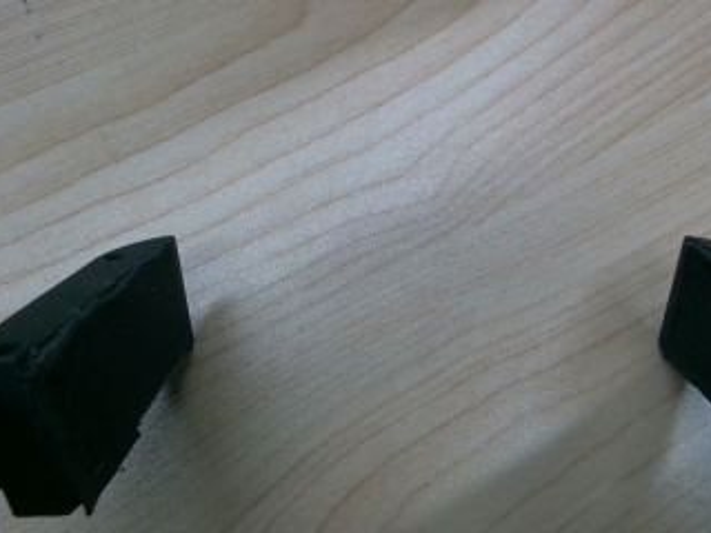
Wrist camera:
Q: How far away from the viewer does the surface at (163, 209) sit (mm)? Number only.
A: 112
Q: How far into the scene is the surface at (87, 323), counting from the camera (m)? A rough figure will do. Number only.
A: 0.06
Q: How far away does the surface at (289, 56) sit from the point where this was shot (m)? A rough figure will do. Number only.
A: 0.13
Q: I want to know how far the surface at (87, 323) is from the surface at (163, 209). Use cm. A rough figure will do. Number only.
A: 5
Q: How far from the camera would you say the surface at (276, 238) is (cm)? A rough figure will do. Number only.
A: 11
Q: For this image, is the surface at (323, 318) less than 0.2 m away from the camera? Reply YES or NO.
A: YES
